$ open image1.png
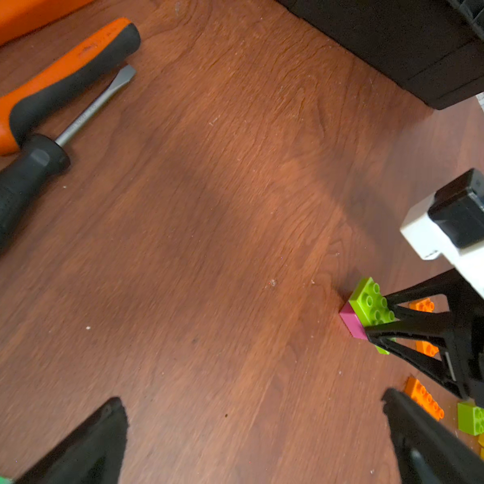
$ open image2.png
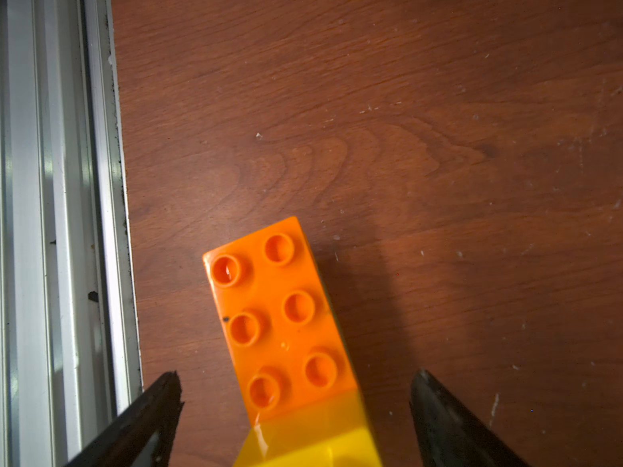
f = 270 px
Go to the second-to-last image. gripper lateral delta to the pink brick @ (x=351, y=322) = 89 mm right
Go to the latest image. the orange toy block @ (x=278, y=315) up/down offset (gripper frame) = 32 mm up
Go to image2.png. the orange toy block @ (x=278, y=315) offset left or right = 6 mm left
